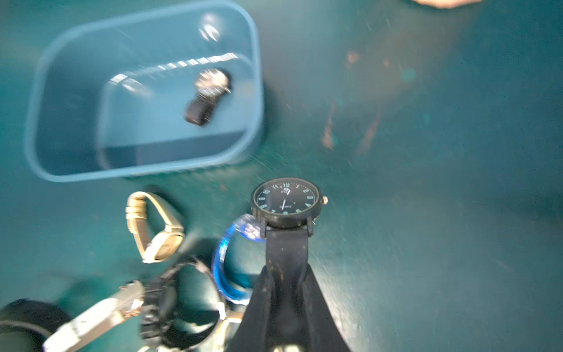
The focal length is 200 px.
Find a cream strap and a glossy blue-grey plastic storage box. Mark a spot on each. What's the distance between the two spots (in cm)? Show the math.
Cream strap: at (157, 250), depth ≈ 20.3 cm
Glossy blue-grey plastic storage box: at (114, 92), depth ≈ 27.5 cm
Gap in the image plane ≈ 20.7 cm
Depth gap = 27.5 − 20.3 = 7.2 cm
Straight-line distance = √(gap in the image plane² + depth gap²) = √(20.7² + 7.2²) = 21.9 cm
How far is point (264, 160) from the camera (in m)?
0.24
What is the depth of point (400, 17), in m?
0.26
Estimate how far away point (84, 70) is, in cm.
24.4
